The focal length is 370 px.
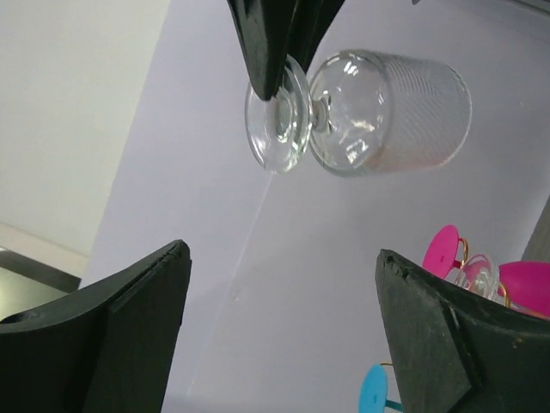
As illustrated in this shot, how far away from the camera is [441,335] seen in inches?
3.17

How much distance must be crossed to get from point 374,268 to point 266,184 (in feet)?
1.032

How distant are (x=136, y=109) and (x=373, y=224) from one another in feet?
1.991

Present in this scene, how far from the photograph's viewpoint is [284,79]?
0.161m

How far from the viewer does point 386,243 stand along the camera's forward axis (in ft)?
2.759

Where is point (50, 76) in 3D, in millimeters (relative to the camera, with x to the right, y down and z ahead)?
(-580, -336, 974)

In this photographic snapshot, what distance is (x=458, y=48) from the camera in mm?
786

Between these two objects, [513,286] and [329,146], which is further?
[513,286]

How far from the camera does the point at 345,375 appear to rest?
2.882 ft

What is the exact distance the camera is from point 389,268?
0.121 meters

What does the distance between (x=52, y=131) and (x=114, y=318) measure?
107.9 centimetres

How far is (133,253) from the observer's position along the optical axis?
0.904 meters

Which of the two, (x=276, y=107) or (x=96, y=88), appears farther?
(x=96, y=88)

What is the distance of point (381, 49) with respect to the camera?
31.65 inches

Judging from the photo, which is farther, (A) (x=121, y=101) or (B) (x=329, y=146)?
(A) (x=121, y=101)

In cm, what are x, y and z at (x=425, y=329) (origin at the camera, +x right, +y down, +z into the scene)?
(3.7, 3.0, 9.0)

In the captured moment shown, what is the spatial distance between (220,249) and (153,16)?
0.602 meters
